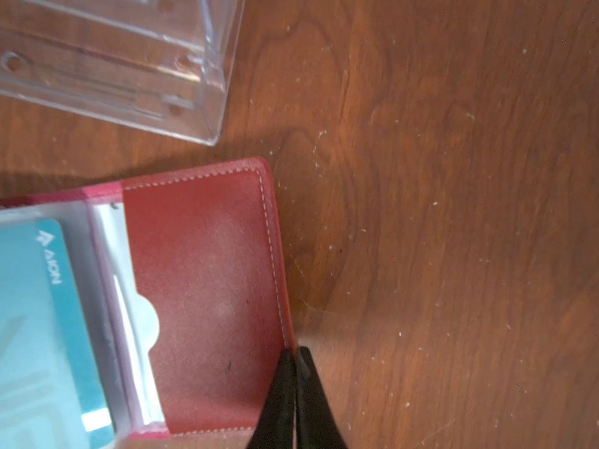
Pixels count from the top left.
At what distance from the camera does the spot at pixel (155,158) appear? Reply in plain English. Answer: About 10.6 centimeters.
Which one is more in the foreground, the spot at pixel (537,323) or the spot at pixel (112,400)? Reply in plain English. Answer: The spot at pixel (112,400), I think.
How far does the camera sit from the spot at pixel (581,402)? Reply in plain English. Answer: I'd say 14.9 centimeters.
